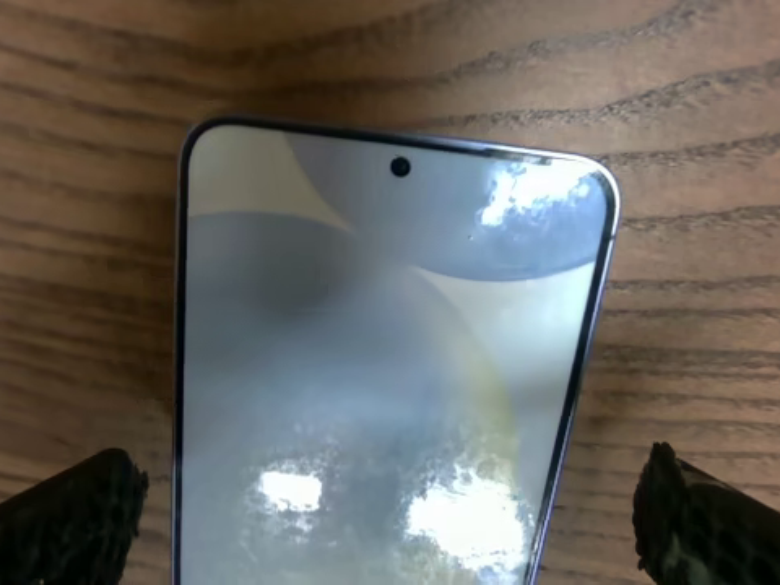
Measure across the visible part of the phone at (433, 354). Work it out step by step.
Real span ≈ 8.5 cm
Edges: (178, 350), (586, 357)
Span in pixels = √((586 − 178)² + (357 − 350)²) = 408 px
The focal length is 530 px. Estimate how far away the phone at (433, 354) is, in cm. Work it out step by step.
Distance from the camera = focal length × real span / span in pixels = 530 × 8.5 / 408 = 11.0 cm
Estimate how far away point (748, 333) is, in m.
0.107
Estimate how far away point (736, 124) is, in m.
0.098
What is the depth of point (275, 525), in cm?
12.1
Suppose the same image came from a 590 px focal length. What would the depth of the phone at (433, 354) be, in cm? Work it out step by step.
Distance from the camera = focal length × real span / span in pixels = 590 × 8.5 / 408 = 12.3 cm
